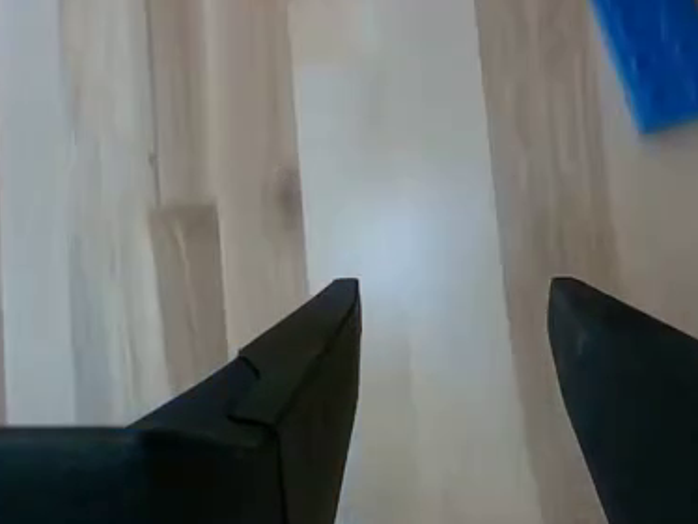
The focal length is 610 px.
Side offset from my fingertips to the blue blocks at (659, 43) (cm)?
right 8.8

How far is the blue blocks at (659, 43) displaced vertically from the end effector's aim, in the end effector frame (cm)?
up 3.5

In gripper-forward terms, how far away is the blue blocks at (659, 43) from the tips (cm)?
13.7

